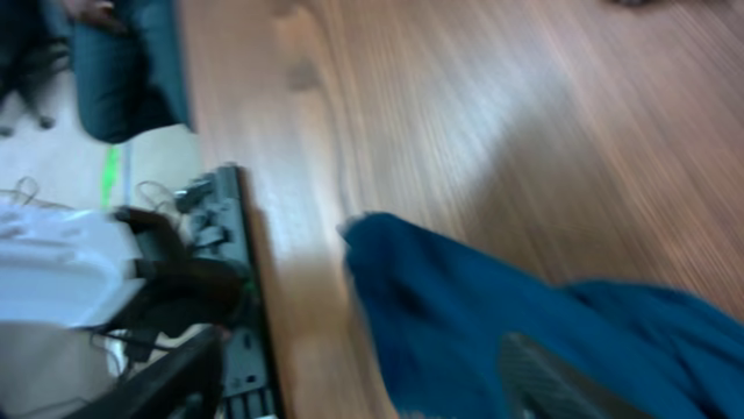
Query: What forward distance along the approach axis separates the fingertips from the blue cloth at pixel <642, 336>, in meters? Digits only.
Result: 0.141
Query: Lateral offset direction of the blue cloth at pixel <642, 336> relative to the TCP: left or right?
Result: right
